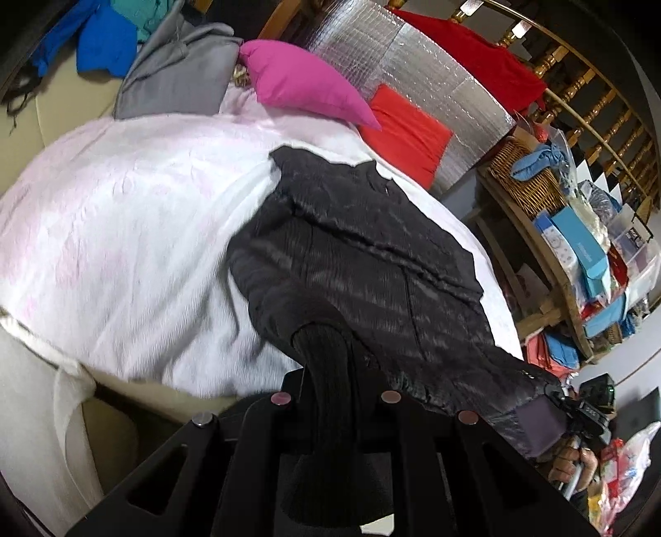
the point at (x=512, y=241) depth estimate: 106.3 centimetres.
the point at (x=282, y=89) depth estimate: 42.6 centimetres.
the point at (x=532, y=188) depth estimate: 71.9 centimetres.
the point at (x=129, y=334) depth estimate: 15.9 centimetres.
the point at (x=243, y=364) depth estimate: 20.3 centimetres.
